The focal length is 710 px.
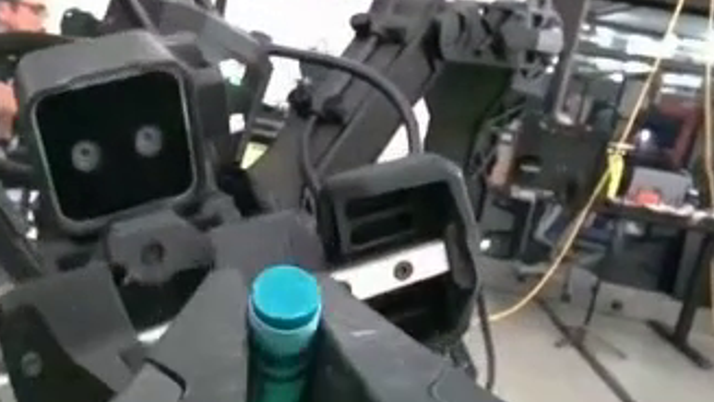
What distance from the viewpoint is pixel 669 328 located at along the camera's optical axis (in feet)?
14.506

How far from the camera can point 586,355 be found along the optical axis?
3.689 m

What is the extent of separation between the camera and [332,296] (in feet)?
0.321

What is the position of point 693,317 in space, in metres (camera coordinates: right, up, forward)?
(1.826, -0.649, 4.319)

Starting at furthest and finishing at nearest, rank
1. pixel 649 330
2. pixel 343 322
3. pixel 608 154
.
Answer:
pixel 649 330, pixel 608 154, pixel 343 322

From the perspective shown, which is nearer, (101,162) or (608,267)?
(101,162)

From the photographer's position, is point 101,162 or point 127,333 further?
point 101,162

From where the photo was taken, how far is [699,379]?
370.5 centimetres

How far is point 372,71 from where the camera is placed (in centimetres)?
35.9

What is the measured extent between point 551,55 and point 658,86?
4.419m

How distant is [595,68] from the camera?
449.1cm

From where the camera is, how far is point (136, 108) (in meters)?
0.191

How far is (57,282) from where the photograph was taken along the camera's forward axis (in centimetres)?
16.0

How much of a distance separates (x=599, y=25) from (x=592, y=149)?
3.298 ft

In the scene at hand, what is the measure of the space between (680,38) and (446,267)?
474.5cm

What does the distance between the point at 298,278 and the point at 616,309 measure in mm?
4793

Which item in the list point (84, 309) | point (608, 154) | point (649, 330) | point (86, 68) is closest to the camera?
point (84, 309)

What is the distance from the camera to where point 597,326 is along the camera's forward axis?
13.872ft

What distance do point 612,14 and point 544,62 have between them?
4302mm

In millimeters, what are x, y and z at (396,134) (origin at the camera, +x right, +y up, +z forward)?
(19, 36, 394)

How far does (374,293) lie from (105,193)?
3.28 inches

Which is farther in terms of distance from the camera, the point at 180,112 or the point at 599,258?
the point at 599,258

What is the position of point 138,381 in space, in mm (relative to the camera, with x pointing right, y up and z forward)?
(-22, -18, 69)
